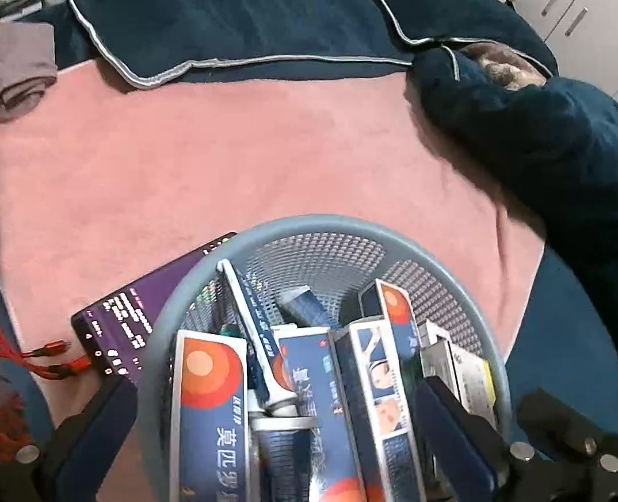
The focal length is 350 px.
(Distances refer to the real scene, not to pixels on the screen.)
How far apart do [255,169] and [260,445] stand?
25.0 centimetres

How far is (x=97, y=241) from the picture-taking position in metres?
0.235

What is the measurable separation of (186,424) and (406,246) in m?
0.189

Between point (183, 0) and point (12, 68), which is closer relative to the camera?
point (12, 68)

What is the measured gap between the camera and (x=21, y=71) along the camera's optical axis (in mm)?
222

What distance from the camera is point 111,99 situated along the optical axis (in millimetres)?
283

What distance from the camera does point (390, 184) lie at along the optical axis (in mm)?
414

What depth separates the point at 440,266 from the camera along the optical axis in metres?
0.253

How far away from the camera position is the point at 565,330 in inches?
16.70

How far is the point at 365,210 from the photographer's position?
0.369 metres

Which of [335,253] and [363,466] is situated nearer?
[363,466]

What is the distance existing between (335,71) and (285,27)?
10.4 centimetres

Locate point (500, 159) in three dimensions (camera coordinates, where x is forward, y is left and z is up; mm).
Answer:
(459, -285, 140)

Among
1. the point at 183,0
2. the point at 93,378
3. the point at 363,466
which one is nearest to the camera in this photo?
the point at 363,466

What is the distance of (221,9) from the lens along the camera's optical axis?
0.356 meters

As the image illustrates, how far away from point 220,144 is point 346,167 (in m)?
0.146

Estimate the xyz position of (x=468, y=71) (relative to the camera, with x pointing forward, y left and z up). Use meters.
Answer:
(0.512, -0.281, 0.316)
